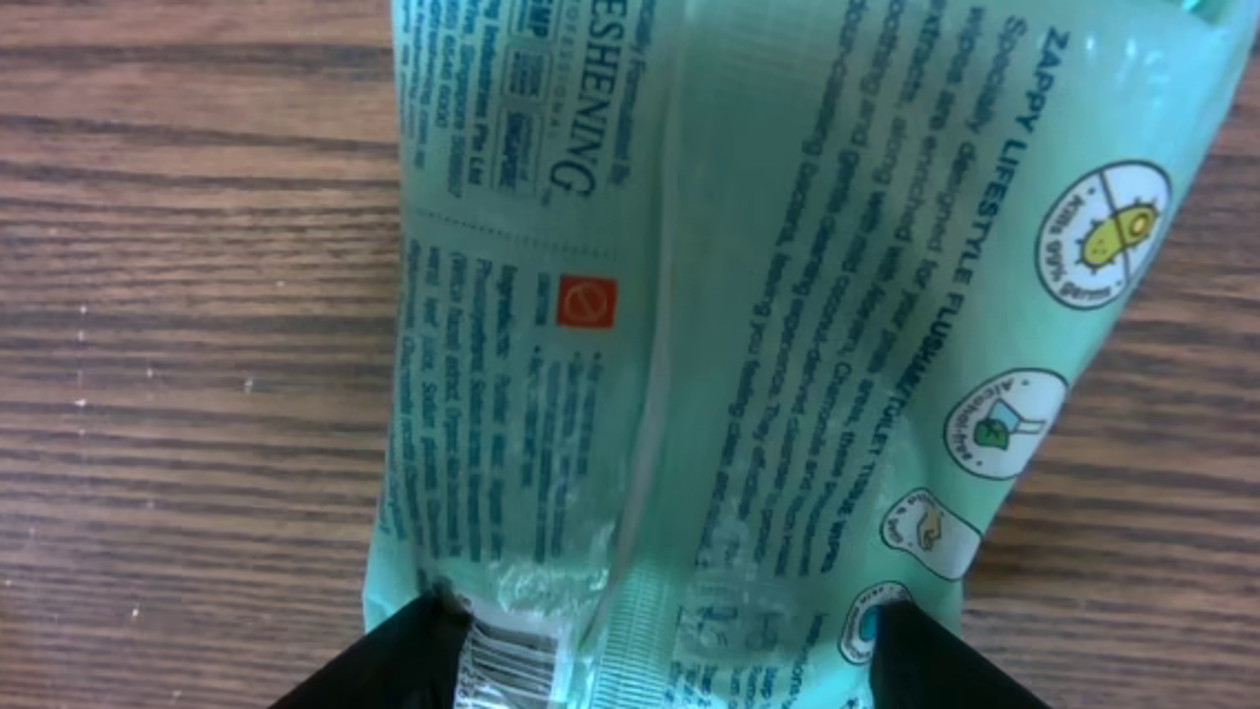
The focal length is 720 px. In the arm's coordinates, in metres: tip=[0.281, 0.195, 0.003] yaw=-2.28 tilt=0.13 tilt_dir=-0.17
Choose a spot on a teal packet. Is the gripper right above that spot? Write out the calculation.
Teal packet: at (793, 200)
Where the gripper would land: (670, 637)
Offset right in the picture ≈ 0.014 m
Offset up in the picture ≈ 0.056 m
Picture right, in the arm's axes = (cos(yaw), sin(yaw)) = (cos(-2.28), sin(-2.28)) = (-0.651, -0.759)
Picture up, in the arm's axes = (-sin(yaw), cos(yaw)) = (0.759, -0.651)
Move = offset right * picture right + offset up * picture up = 0.014 * (-0.651, -0.759) + 0.056 * (0.759, -0.651) = (0.033, -0.047) m
Target = tip + move = (0.281, 0.195) + (0.033, -0.047) = (0.314, 0.148) m
Length of the move = sqrt(0.033^2 + (-0.047)^2) = 0.057 m
Lined up (within 0.02 m)? 0.057 >= 0.02, so no
